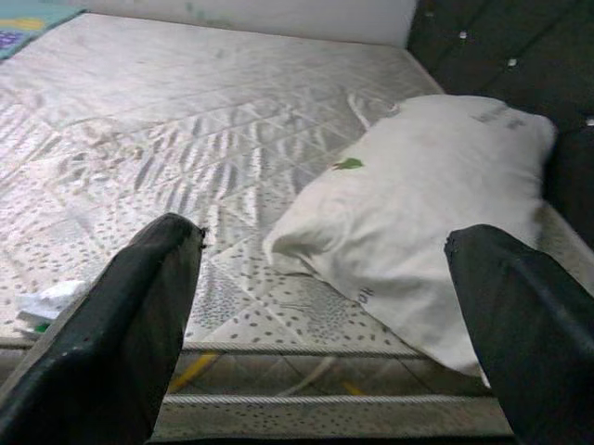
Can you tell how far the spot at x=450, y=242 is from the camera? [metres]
Looks like 0.109 metres.
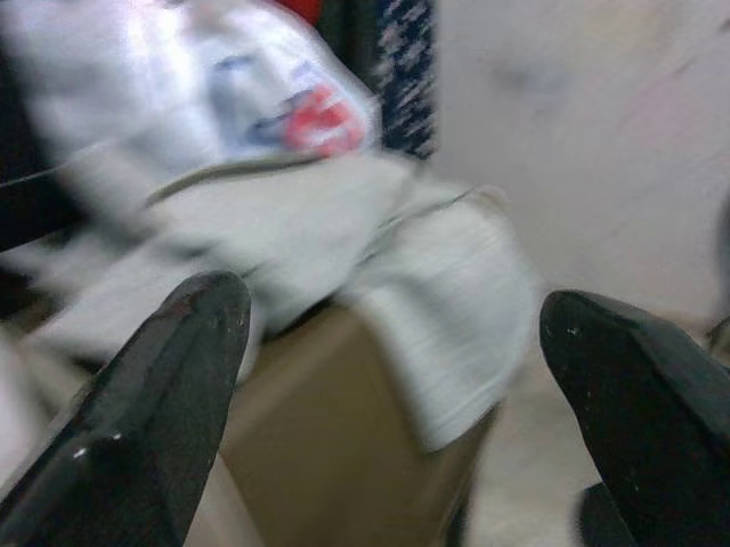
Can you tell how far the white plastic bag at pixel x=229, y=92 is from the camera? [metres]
Looks like 0.324 metres.
